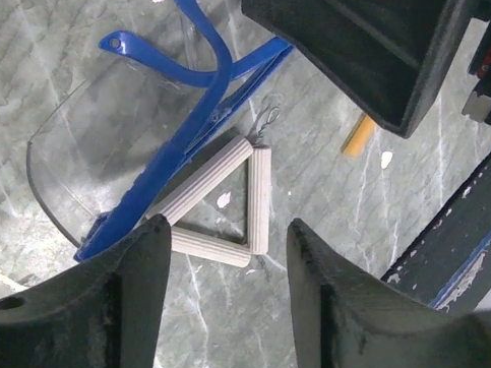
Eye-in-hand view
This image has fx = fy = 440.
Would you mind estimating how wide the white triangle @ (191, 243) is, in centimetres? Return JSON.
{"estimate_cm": 5.3}
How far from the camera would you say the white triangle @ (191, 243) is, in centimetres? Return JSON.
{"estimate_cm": 19.7}
